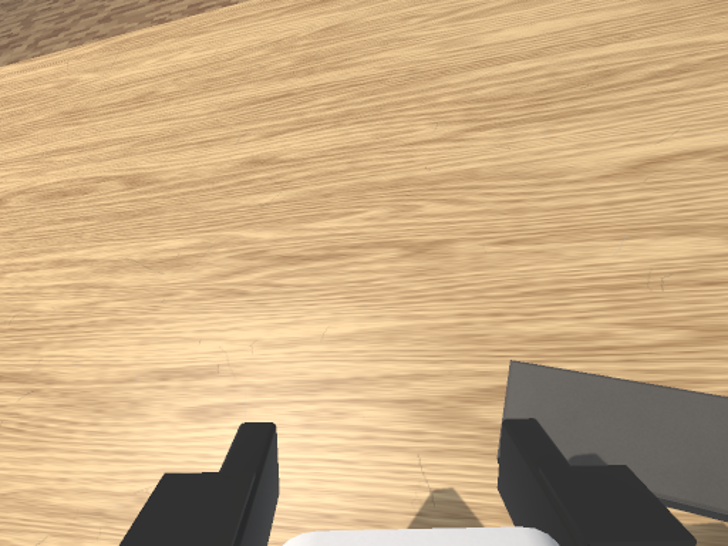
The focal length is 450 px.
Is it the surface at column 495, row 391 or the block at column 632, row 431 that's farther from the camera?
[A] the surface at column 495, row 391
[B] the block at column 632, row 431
[A] the surface at column 495, row 391
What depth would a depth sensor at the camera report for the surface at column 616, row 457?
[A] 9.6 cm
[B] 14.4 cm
[B] 14.4 cm
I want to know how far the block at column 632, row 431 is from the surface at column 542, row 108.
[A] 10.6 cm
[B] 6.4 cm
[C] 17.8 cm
[C] 17.8 cm
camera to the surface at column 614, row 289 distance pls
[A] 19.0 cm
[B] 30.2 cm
[A] 19.0 cm
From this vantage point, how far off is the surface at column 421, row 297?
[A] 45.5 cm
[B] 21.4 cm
[B] 21.4 cm
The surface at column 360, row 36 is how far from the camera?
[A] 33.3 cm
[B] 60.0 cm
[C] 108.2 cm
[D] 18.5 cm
[A] 33.3 cm
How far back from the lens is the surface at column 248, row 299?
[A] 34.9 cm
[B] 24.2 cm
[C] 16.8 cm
[B] 24.2 cm
